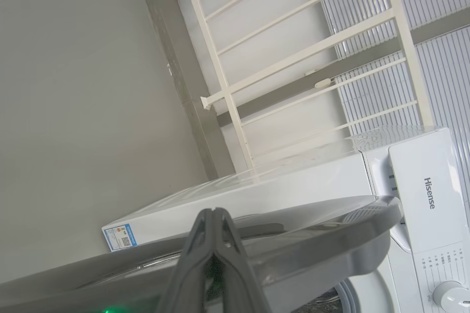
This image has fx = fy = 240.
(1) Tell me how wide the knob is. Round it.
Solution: 5 centimetres
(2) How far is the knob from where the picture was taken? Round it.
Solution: 35 centimetres
